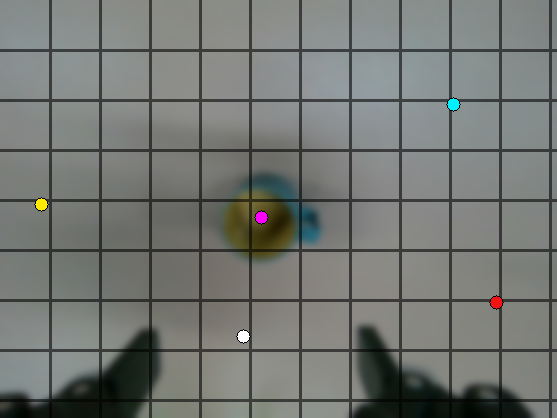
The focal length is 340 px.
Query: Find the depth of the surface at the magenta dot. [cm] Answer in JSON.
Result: {"answer_cm": 43.1}
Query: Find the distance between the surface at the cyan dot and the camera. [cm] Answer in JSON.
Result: {"answer_cm": 38.6}
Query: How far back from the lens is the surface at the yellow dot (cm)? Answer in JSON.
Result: {"answer_cm": 45.8}
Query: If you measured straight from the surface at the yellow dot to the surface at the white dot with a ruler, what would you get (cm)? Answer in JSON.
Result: {"answer_cm": 33.7}
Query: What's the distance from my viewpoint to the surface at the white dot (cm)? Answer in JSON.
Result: {"answer_cm": 49.6}
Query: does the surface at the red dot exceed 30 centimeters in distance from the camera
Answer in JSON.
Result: {"answer": true}
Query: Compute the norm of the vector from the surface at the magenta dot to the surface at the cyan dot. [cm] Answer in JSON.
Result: {"answer_cm": 26.4}
